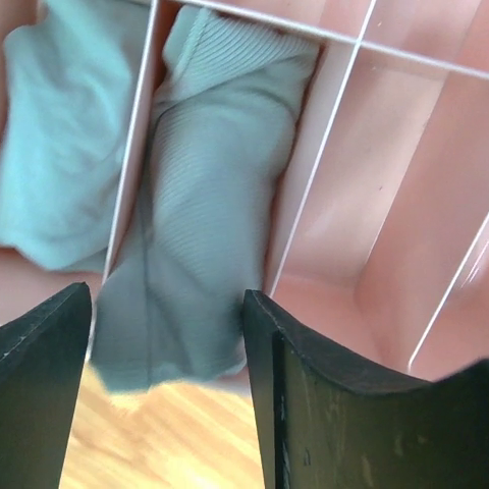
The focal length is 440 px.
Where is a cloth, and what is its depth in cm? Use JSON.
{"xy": [229, 94], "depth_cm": 16.1}
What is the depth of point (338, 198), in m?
0.210
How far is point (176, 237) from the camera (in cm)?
15.2
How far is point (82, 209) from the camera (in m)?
0.168
